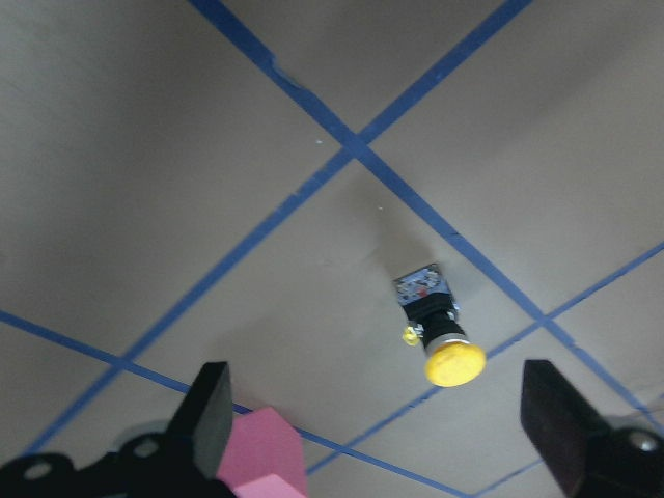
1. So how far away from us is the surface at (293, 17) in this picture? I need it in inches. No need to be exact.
around 8 in
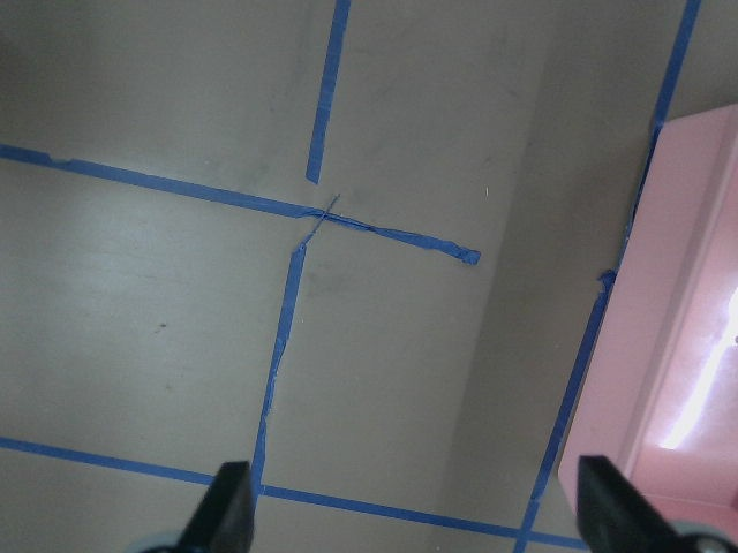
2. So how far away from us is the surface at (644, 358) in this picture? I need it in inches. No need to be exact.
around 13 in
